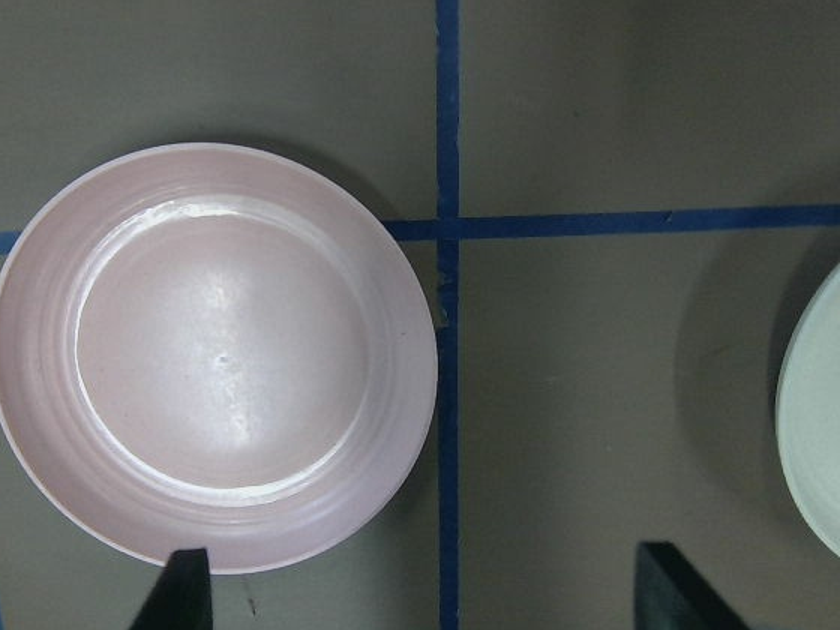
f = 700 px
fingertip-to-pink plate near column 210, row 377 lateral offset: 0.088 m to the left
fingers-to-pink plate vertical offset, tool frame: 0.006 m up
